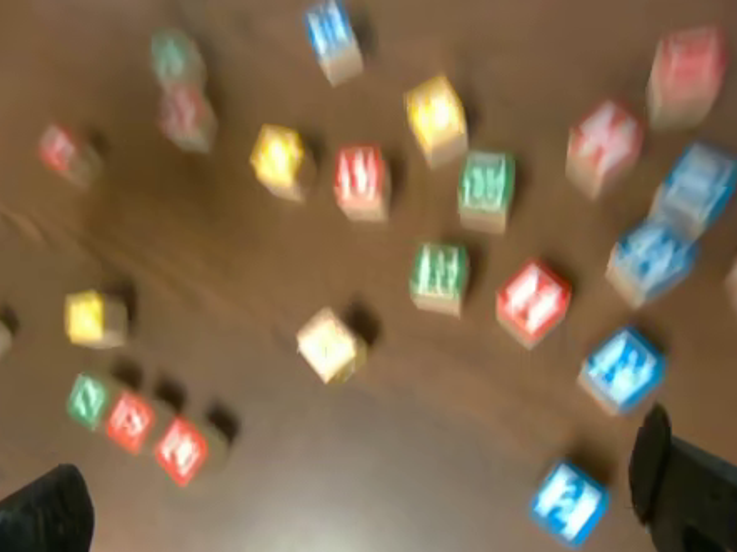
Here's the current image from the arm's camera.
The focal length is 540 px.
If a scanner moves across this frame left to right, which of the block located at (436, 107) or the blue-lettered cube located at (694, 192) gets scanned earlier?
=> The block
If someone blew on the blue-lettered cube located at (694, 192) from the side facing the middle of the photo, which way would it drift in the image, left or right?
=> Right
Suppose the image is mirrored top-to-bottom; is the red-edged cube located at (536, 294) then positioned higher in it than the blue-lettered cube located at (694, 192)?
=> Yes
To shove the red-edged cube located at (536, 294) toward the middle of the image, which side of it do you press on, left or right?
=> Right
